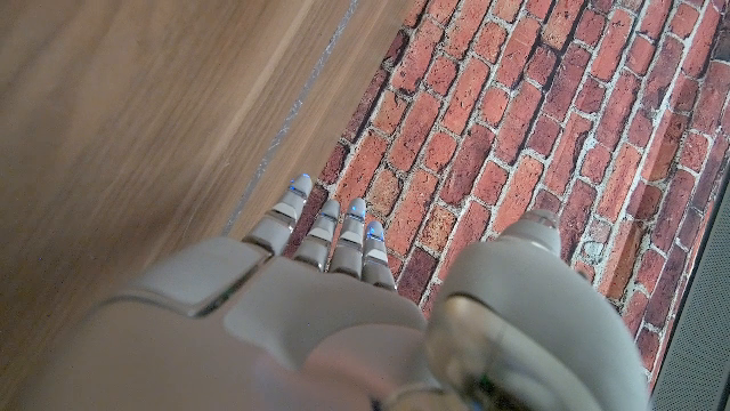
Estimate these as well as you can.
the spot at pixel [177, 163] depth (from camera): 6.7 inches
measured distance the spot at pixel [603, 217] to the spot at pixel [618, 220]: 1.5 inches
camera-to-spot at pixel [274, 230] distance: 4.2 inches
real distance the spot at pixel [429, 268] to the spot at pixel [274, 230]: 19.0 inches
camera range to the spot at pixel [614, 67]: 24.3 inches
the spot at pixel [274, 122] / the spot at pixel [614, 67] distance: 32.1 inches
